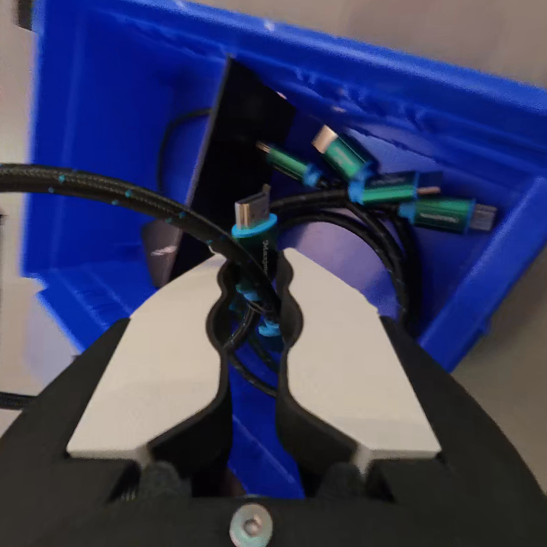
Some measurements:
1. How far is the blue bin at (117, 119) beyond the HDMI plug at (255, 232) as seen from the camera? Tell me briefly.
Around 152 mm deeper.
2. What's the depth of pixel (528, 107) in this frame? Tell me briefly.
Close to 89 mm.
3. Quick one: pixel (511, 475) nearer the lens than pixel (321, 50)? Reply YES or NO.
YES
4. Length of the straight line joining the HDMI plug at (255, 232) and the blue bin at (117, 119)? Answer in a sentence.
I'd say 220 mm.
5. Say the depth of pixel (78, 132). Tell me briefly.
Depth: 260 mm.
